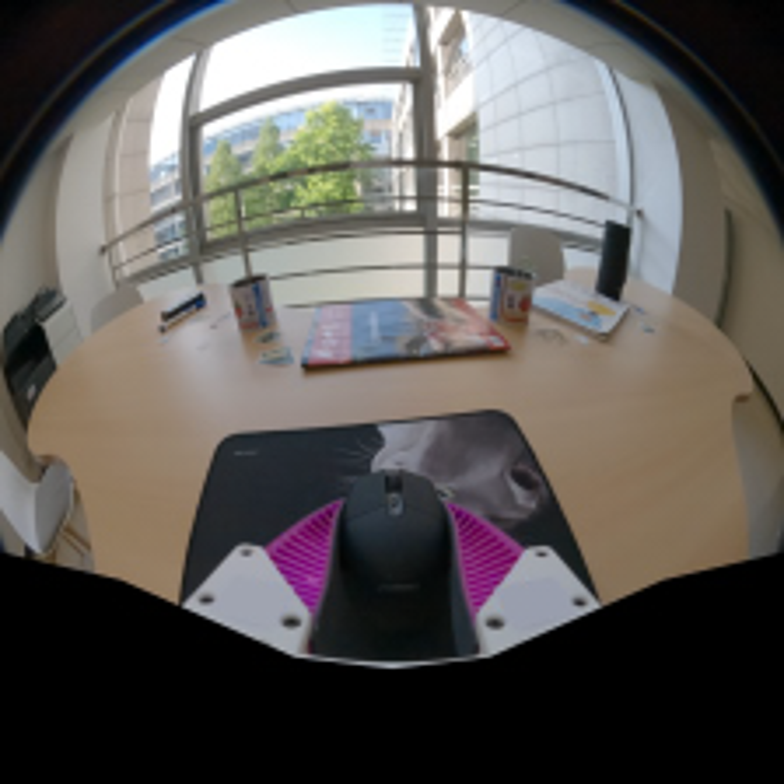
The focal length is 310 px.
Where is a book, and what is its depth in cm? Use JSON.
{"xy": [376, 330], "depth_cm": 44.4}
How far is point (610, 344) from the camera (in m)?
0.42
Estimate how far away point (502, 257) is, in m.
1.69
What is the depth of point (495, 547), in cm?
10.3
